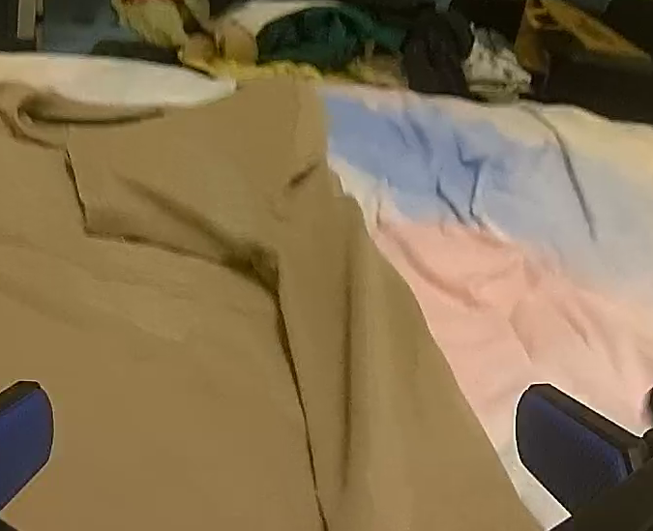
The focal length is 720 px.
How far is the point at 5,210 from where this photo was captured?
1.599ft

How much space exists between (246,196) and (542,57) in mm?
1430

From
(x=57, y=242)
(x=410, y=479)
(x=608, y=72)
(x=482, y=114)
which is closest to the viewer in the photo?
(x=410, y=479)

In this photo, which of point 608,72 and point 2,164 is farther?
point 608,72

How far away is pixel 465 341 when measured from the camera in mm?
479

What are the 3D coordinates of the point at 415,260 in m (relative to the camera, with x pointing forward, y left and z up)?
(0.554, -0.068, 0.003)

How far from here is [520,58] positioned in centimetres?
181.5

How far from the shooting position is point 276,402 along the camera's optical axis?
0.399m

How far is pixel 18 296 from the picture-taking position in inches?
16.58

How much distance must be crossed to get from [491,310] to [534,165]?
305 millimetres

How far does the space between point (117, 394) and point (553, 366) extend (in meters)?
0.278

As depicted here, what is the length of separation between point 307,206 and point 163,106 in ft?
0.665

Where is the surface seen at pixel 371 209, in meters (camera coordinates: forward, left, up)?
(0.615, -0.038, 0.047)

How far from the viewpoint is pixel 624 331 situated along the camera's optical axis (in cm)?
51.9

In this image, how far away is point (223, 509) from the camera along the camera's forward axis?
1.090 feet

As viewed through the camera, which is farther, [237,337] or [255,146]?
[255,146]

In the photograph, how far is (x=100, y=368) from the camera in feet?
1.284

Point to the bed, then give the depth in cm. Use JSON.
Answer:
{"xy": [619, 239], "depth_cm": 66.0}
